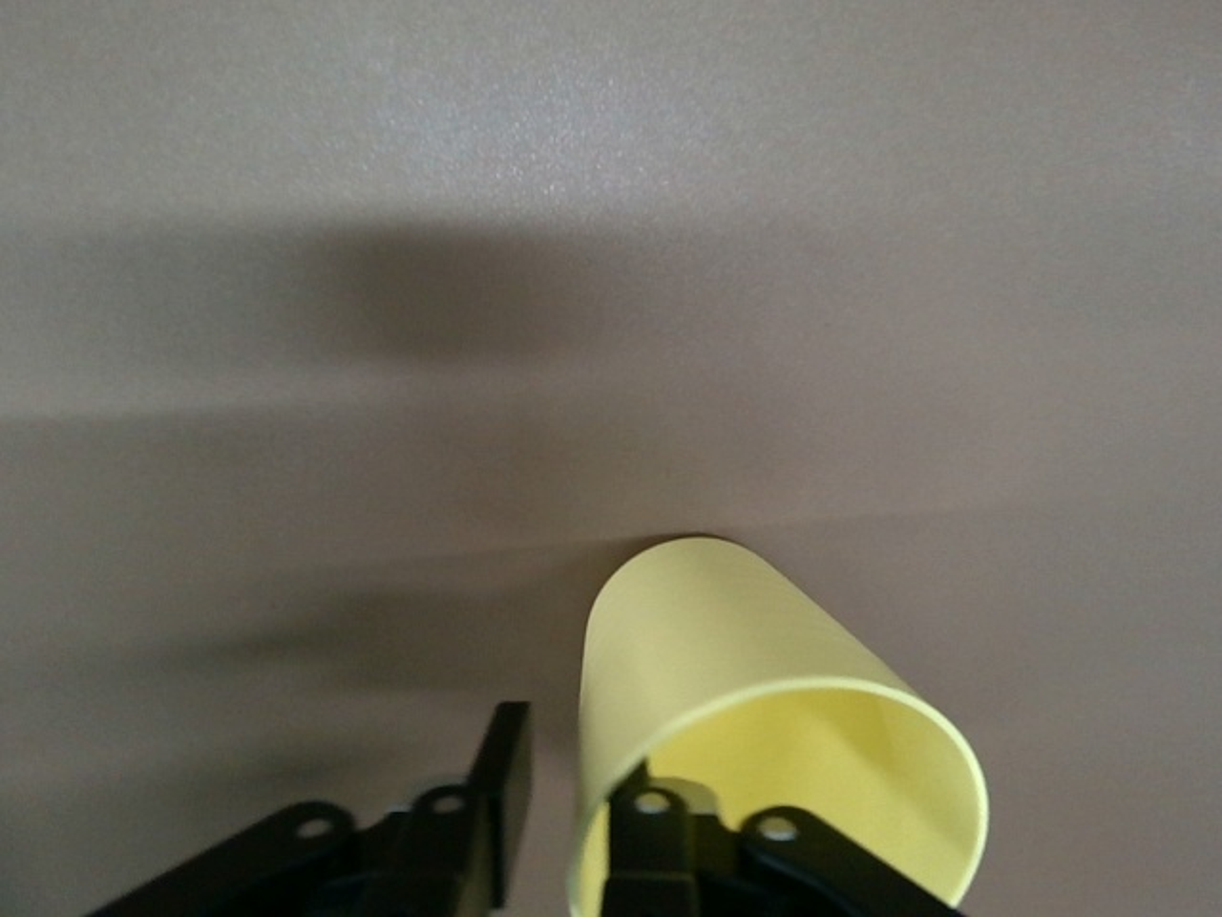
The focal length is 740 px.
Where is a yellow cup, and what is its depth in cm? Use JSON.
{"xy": [718, 677], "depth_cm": 12.9}
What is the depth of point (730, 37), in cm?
16.1
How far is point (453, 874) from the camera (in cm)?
9.4
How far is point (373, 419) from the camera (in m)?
0.179
